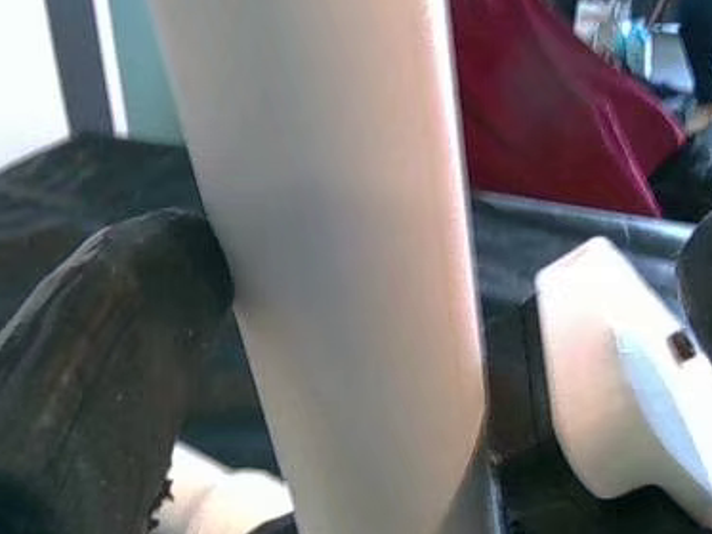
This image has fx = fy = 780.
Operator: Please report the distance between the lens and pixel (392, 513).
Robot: 10.7cm
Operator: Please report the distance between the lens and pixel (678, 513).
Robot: 10.7cm
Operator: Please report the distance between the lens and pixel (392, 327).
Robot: 9.4cm
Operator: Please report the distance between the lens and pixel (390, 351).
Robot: 9.5cm
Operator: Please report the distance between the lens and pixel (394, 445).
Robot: 10.2cm
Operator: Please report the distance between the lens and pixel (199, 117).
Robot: 8.4cm
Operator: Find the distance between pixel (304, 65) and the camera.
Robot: 7.7cm
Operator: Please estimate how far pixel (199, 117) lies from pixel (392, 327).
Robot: 3.3cm
